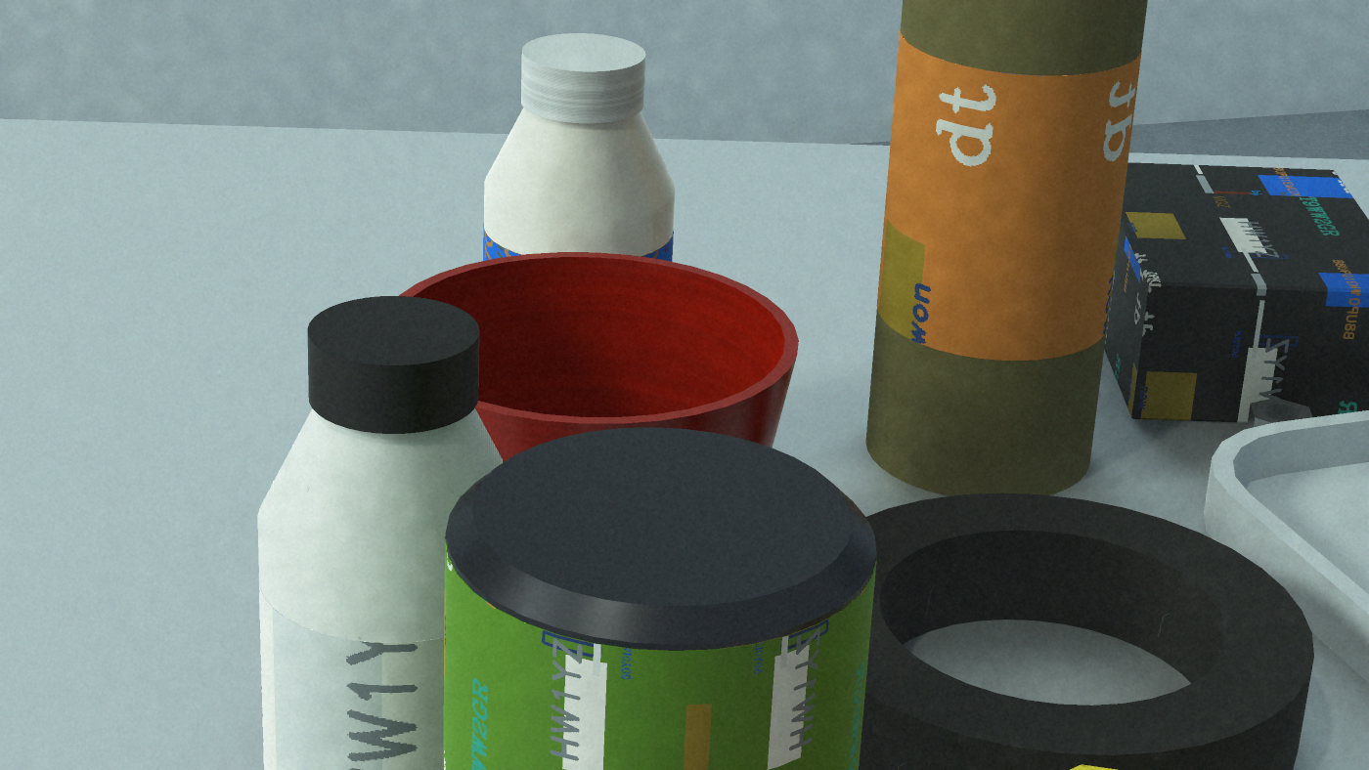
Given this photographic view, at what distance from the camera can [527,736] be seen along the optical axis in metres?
0.38

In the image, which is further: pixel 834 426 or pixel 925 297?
pixel 834 426

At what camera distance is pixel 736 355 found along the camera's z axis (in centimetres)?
59.4

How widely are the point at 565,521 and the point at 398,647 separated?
7.5 cm

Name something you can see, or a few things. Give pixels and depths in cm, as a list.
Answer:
- bottle [368, 537]: 45.0 cm

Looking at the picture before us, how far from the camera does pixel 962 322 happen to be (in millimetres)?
653

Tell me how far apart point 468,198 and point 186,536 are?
0.790ft

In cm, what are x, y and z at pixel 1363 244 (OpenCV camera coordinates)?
(19.1, -4.0, 73.5)

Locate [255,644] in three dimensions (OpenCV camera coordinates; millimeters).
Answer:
(-97, 59, 591)

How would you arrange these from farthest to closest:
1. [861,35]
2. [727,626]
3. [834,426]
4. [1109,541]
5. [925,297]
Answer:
1. [861,35]
2. [834,426]
3. [925,297]
4. [1109,541]
5. [727,626]

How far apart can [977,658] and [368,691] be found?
7.37 inches

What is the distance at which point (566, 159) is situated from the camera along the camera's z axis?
24.61 inches

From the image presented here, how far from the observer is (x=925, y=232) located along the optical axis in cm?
65.0

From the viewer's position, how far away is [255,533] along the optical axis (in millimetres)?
639

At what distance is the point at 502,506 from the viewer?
397 millimetres

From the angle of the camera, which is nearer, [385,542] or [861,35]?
[385,542]

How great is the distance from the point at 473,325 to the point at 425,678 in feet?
0.21

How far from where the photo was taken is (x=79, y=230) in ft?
2.66
